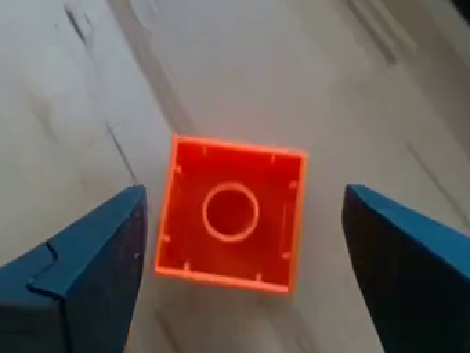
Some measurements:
How far is the fingertip position from the orange block (cm)? Digits only.
1
